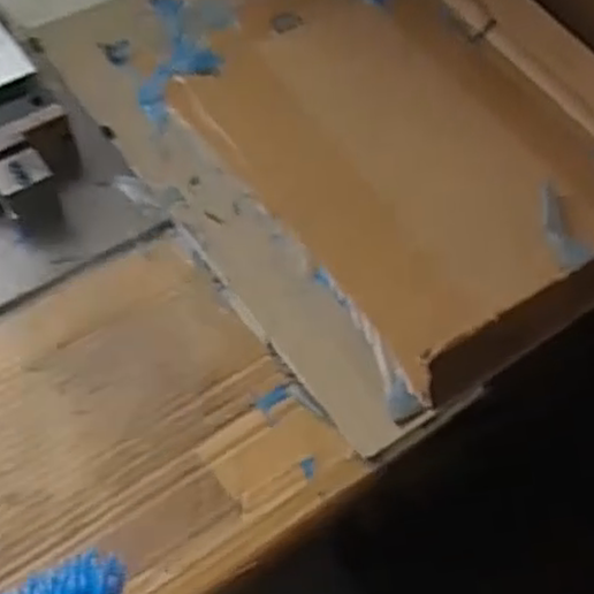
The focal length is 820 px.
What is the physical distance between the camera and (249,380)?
486 millimetres

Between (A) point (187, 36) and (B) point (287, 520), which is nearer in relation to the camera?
(B) point (287, 520)

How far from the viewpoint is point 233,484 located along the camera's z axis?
17.87 inches

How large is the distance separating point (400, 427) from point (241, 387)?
0.318 ft

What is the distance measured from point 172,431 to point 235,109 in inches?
9.86

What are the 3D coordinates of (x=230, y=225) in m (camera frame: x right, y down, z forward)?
(-0.043, -0.045, 0.542)

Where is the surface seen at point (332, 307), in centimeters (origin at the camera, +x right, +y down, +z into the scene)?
(2.2, 0.8, 51.3)

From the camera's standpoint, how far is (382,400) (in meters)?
0.480

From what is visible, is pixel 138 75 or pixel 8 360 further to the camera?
pixel 138 75

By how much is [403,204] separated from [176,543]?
0.271 metres

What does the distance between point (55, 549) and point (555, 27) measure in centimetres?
51.9

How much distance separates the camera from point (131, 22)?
0.649m

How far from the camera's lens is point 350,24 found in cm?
65.0

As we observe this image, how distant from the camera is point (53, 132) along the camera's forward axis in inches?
21.01

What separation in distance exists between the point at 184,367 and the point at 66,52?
27.5cm

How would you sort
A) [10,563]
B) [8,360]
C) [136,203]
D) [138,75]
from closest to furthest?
[10,563] < [8,360] < [136,203] < [138,75]

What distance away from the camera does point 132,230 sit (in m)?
0.537

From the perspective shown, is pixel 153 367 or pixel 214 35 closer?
pixel 153 367

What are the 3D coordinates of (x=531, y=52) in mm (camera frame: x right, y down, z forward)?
(180, -185, 645)

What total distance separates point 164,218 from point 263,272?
76 millimetres

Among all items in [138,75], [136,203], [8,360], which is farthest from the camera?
[138,75]

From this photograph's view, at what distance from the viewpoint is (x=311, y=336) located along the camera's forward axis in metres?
0.503

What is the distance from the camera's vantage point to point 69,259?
524mm
